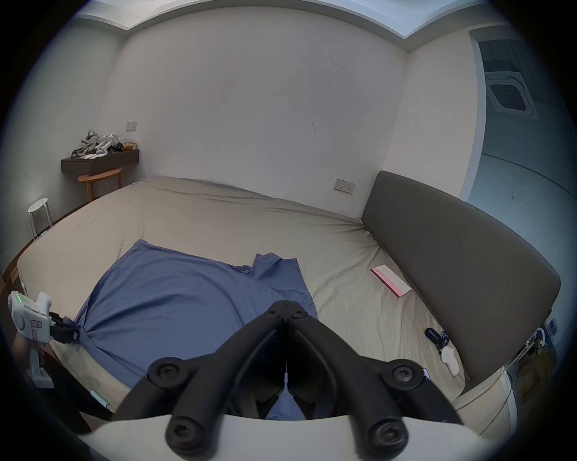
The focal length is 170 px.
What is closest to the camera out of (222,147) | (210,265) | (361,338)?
(361,338)

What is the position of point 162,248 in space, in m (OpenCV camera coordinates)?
(-0.478, 0.067, 0.529)

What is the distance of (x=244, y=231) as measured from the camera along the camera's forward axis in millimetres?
807

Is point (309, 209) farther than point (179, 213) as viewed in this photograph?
Yes

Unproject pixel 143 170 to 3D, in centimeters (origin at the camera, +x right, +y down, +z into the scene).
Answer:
(-144.9, -60.1, 122.6)

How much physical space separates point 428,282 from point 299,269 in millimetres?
637

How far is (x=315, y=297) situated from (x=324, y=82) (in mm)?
1458

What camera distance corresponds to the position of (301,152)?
124.6 cm

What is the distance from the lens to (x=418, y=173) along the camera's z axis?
864mm

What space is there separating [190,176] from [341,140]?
51.65 inches

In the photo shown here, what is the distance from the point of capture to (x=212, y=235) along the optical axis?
0.70 m

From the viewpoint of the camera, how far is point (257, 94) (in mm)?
1025

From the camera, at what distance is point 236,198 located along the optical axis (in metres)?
1.16

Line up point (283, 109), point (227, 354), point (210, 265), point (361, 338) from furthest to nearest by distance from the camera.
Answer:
point (283, 109)
point (210, 265)
point (361, 338)
point (227, 354)

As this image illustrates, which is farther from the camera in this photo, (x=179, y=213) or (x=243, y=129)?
(x=243, y=129)

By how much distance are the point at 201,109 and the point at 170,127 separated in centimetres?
34.1

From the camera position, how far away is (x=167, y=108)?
99.4 centimetres

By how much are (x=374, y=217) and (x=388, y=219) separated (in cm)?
18.2

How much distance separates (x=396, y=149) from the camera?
3.619 ft

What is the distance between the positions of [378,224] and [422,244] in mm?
462

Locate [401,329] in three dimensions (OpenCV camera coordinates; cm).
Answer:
(40.1, 35.4, 45.4)

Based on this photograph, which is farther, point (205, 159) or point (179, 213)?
point (205, 159)

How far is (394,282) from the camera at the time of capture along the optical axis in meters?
0.71
